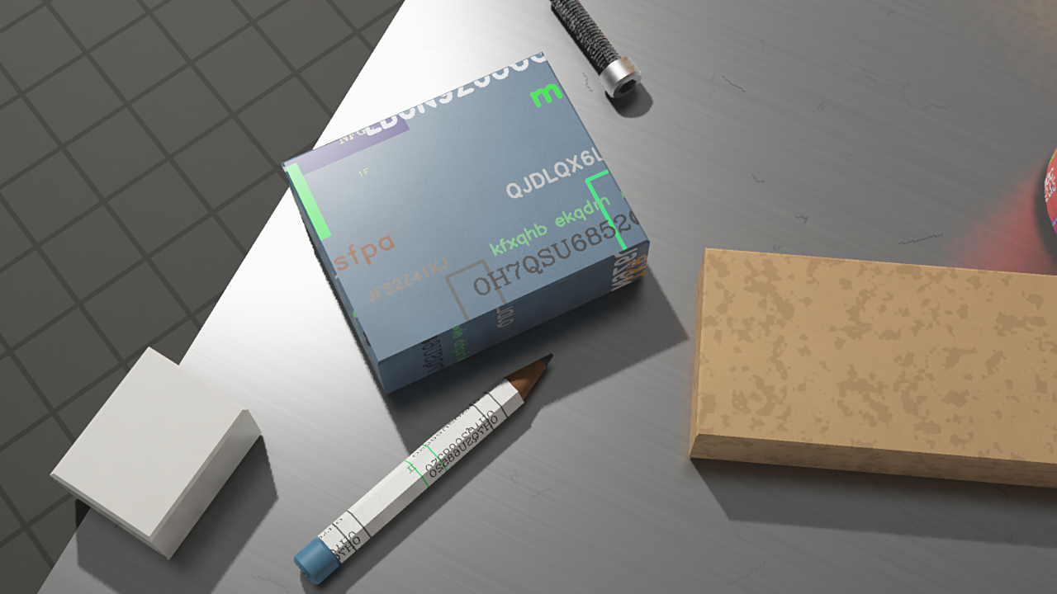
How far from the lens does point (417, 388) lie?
450mm

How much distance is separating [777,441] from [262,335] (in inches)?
6.19

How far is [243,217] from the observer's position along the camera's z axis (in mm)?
471

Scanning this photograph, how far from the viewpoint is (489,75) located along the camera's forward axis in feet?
1.50

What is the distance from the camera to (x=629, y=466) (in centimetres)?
44.0

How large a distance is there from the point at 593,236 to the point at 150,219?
142 millimetres

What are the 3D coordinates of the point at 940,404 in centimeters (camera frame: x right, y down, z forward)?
(11.6, 3.0, 42.3)

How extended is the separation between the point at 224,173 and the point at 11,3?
98 mm

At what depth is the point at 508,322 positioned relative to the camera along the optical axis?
44.2 centimetres

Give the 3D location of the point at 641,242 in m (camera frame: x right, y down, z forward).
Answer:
(0.033, -0.016, 0.436)

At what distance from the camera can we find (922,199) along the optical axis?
1.548ft

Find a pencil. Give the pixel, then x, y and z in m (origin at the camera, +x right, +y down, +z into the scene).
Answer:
(417, 473), at (-0.032, 0.050, 0.430)

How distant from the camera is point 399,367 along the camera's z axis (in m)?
0.43

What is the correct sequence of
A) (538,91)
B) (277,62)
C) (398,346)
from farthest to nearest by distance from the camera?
1. (277,62)
2. (538,91)
3. (398,346)

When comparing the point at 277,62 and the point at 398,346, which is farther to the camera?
the point at 277,62

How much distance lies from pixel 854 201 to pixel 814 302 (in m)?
0.05

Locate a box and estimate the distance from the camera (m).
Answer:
[466,220], 0.439 m

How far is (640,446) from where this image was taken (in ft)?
1.45

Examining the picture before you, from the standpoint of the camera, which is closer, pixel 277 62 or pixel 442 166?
pixel 442 166
